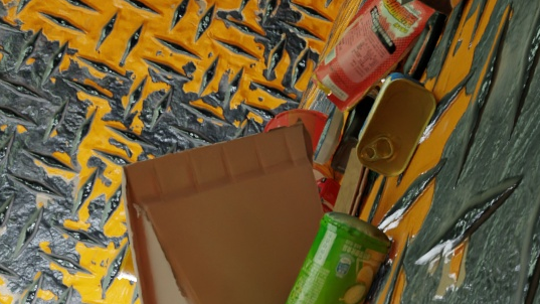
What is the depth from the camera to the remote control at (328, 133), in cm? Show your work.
Edges: (340, 110), (319, 165)
Real size parallel to the image plane ≈ 8.2 cm
Size in the image = √((340 − 319)² + (165 − 110)²) = 59 px
Focal length ≈ 920 px
Depth = focal length × real size / size in the image = 920 × 8.2 / 59 = 127.9 cm
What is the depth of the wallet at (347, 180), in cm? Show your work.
Edges: (357, 146), (339, 212)
Real size parallel to the image plane ≈ 8.7 cm
Size in the image = √((357 − 339)² + (212 − 146)²) = 68 px
Depth = focal length × real size / size in the image = 920 × 8.7 / 68 = 117.7 cm
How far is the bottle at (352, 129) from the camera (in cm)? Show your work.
Edges: (377, 83), (338, 173)
Real size parallel to the image plane ≈ 14.1 cm
Size in the image = √((377 − 338)² + (173 − 83)²) = 98 px
Depth = focal length × real size / size in the image = 920 × 14.1 / 98 = 132.4 cm
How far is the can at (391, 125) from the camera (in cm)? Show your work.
Edges: (415, 80), (374, 171)
Real size parallel to the image plane ≈ 10.8 cm
Size in the image = √((415 − 374)² + (171 − 80)²) = 100 px
Depth = focal length × real size / size in the image = 920 × 10.8 / 100 = 99.4 cm
